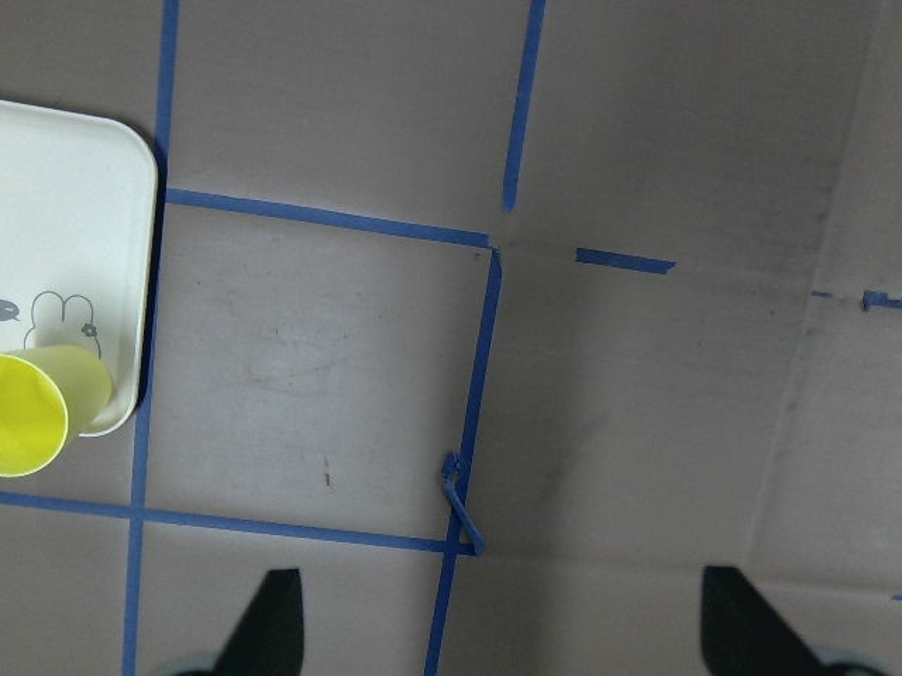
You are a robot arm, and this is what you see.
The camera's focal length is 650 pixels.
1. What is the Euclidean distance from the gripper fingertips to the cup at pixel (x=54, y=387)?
34.2 cm.
